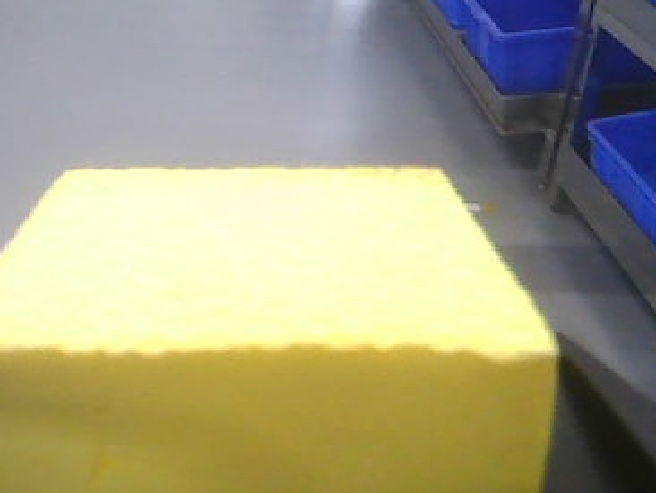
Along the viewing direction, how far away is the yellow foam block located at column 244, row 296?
8.1 cm.
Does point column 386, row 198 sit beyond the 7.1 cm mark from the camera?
Yep.
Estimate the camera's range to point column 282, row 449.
7.9 cm.
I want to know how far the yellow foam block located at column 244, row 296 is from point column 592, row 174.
195.8 cm.
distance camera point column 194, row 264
8.6 cm.
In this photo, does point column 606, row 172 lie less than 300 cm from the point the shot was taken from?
Yep.
